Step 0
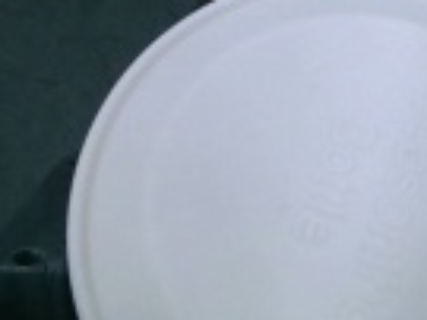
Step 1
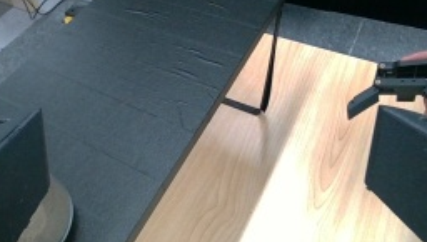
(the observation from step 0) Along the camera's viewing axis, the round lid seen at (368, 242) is 2.9 in out.
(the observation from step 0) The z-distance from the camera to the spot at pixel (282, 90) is 3.2 in.
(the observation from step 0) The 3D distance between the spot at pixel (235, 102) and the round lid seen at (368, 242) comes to 0.9 in.
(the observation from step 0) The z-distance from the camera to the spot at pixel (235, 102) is 3.2 in.
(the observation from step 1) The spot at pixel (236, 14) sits 14.0 in from the camera.
